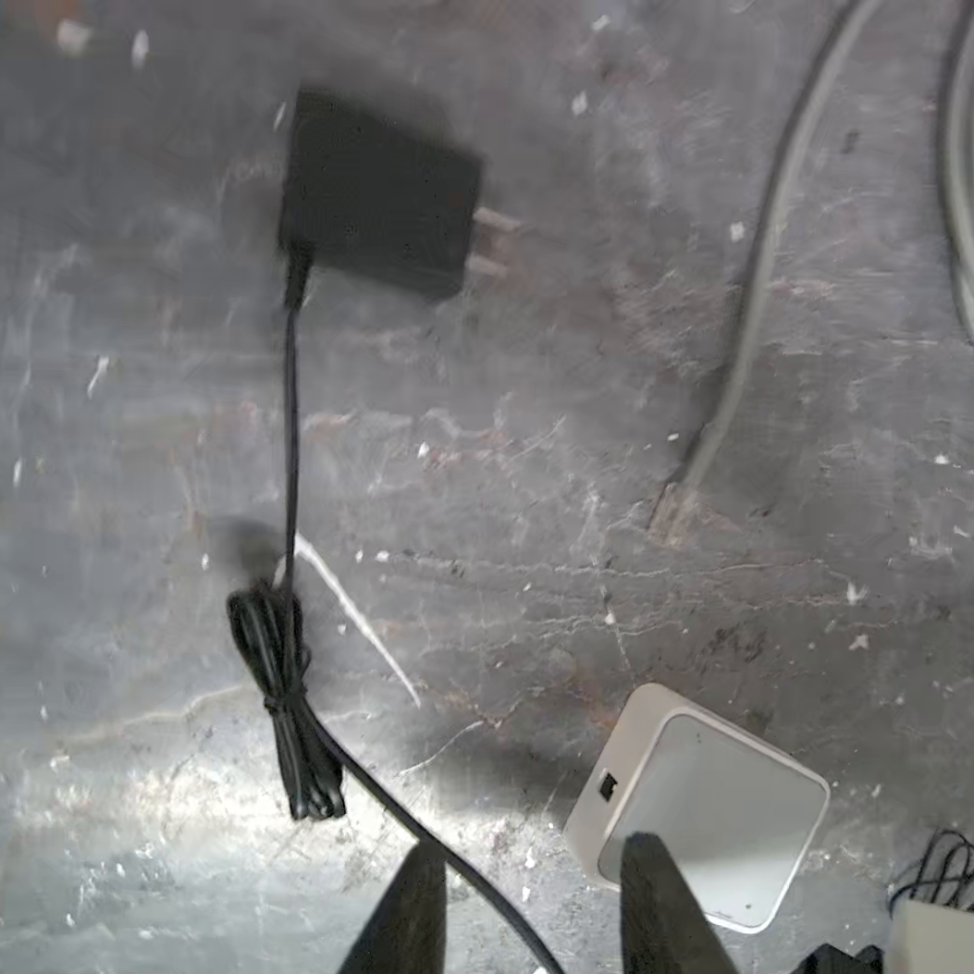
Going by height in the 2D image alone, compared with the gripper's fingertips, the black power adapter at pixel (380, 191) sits higher.
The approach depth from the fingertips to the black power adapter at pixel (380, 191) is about 5.0 inches.
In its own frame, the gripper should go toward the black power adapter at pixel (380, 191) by 1.6 inches left and 3.5 inches up.
